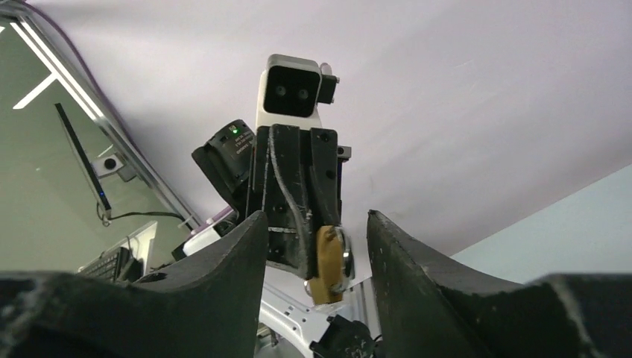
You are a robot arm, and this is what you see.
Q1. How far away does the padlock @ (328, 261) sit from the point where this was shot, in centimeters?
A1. 15.1 centimeters

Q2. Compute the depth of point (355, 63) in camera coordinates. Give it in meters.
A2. 0.650 meters

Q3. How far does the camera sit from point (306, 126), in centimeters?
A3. 26.1 centimeters

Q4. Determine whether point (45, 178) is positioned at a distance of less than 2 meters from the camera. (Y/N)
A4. Y

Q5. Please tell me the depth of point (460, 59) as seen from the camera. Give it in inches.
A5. 25.0 inches

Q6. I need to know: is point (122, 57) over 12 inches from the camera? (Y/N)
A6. Y

